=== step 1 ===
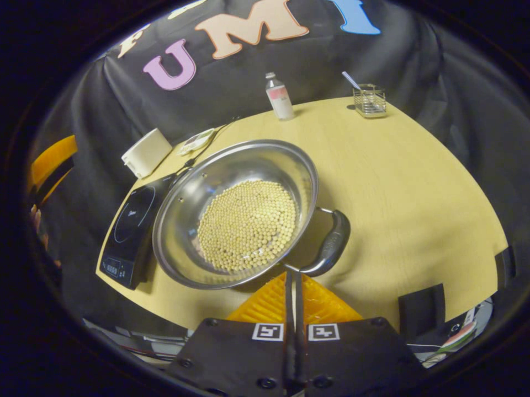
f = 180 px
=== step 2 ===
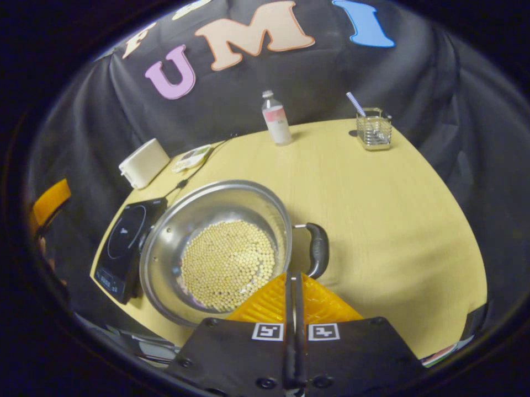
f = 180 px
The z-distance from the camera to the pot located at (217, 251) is 313 mm.
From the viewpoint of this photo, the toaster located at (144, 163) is 639 mm away.
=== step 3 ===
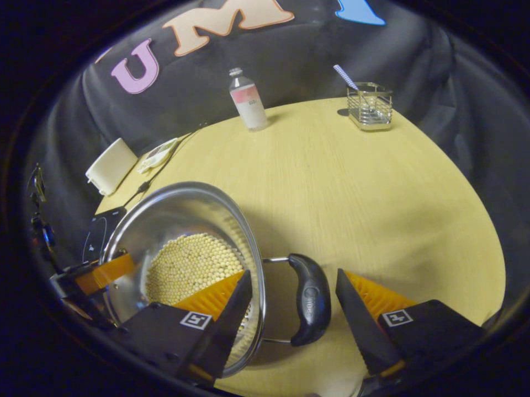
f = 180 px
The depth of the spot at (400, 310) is 54 mm.
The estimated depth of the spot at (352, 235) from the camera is 185 mm.
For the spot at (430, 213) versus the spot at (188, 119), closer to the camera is the spot at (430, 213).
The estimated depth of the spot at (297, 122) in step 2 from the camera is 631 mm.
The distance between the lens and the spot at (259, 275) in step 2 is 252 mm.
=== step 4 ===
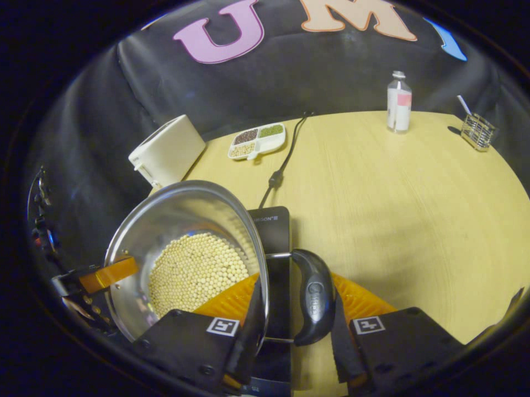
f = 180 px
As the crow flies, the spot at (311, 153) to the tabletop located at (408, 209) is 248 mm.
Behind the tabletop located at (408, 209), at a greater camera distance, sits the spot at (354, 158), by 114 mm.
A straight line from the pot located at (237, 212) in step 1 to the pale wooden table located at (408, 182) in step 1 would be 305 mm long.
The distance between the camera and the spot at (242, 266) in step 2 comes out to 274 mm.
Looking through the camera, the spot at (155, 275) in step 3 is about 223 mm away.
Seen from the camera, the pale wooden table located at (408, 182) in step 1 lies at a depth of 230 mm.
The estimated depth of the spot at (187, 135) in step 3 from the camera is 570 mm.
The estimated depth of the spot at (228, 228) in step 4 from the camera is 204 mm.
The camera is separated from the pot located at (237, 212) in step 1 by 310 mm.
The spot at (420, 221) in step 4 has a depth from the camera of 195 mm.
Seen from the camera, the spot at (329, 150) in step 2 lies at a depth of 440 mm.
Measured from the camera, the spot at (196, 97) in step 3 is 500 mm away.
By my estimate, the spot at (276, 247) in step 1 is 238 mm from the camera.
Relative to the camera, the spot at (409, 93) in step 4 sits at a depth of 237 mm.
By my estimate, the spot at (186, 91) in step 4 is 460 mm from the camera.
